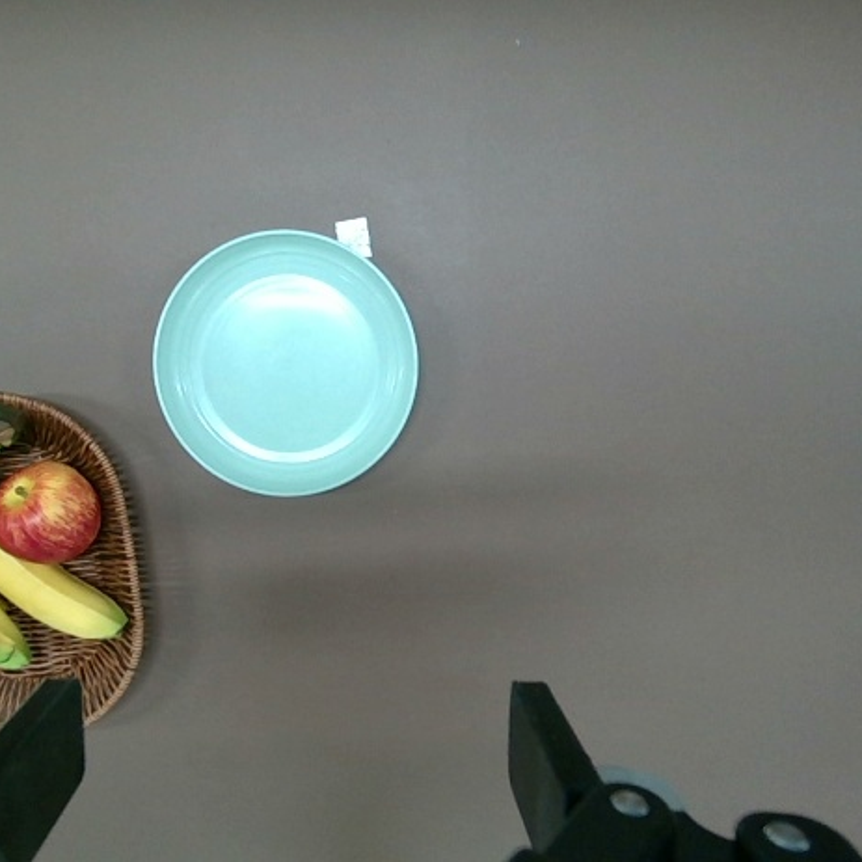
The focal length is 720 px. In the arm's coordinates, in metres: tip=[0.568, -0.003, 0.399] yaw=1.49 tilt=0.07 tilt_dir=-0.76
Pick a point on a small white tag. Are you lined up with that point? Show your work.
Small white tag: at (352, 233)
Spot straight below the gripper: (354, 430)
Error right in the picture ≈ 0.001 m
Error up in the picture ≈ 0.150 m
Picture right, in the arm's axes = (cos(yaw), sin(yaw)) = (cos(1.49), sin(1.49)) = (0.081, 0.997)
Picture up, in the arm's axes = (-sin(yaw), cos(yaw)) = (-0.997, 0.081)
Move = error right × picture right + error up × picture up = 0.001 × (0.081, 0.997) + 0.150 × (-0.997, 0.081) = (-0.149, 0.013) m
Target = tip + move = (0.568, -0.003) + (-0.149, 0.013) = (0.419, 0.010) m
Distance to move = √((-0.149)² + 0.013²) = 0.150 m
Lined up (within 0.02 m)? 0.150 ≥ 0.02, so no
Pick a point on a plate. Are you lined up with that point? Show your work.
Plate: at (287, 345)
Spot straight below the gripper: (354, 430)
Error right in the picture ≈ -0.051 m
Error up in the picture ≈ 0.066 m
Picture right, in the arm's axes = (cos(yaw), sin(yaw)) = (cos(1.49), sin(1.49)) = (0.081, 0.997)
Picture up, in the arm's axes = (-sin(yaw), cos(yaw)) = (-0.997, 0.081)
Move = error right × picture right + error up × picture up = -0.051 × (0.081, 0.997) + 0.066 × (-0.997, 0.081) = (-0.070, -0.046) m
Target = tip + move = (0.568, -0.003) + (-0.070, -0.046) = (0.498, -0.049) m
Distance to move = √((-0.070)² + (-0.046)²) = 0.084 m
Lined up (within 0.02 m)? 0.084 ≥ 0.02, so no
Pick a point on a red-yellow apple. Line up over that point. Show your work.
Red-yellow apple: at (43, 512)
Spot straight below the gripper: (354, 430)
Error right in the picture ≈ -0.220 m
Error up in the picture ≈ -0.046 m
Picture right, in the arm's axes = (cos(yaw), sin(yaw)) = (cos(1.49), sin(1.49)) = (0.081, 0.997)
Picture up, in the arm's axes = (-sin(yaw), cos(yaw)) = (-0.997, 0.081)
Move = error right × picture right + error up × picture up = -0.220 × (0.081, 0.997) + (-0.046) × (-0.997, 0.081) = (0.028, -0.223) m
Target = tip + move = (0.568, -0.003) + (0.028, -0.223) = (0.596, -0.226) m
Distance to move = √(0.028² + (-0.223)²) = 0.225 m
Lined up to begin with (within 0.02 m)? 0.225 ≥ 0.02, so no
